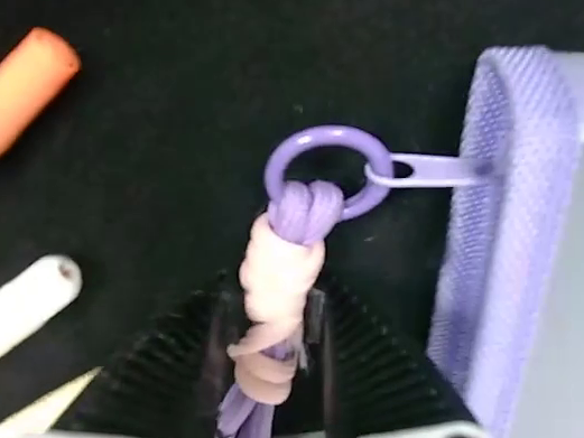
Find the real distance, not the image one, between the spot at pixel (x=3, y=156) and the spot at pixel (x=8, y=201).
Answer:
1.1 cm
Find the real distance, not the image one, between the spot at pixel (x=296, y=262) and the spot at pixel (x=185, y=111).
Answer:
3.9 cm
Find the real distance, not the image one, between the spot at pixel (x=26, y=94) and the spot at pixel (x=200, y=171).
Answer:
3.5 cm
what is distance of the spot at pixel (x=3, y=156) to the camera
Answer:
10.9 cm
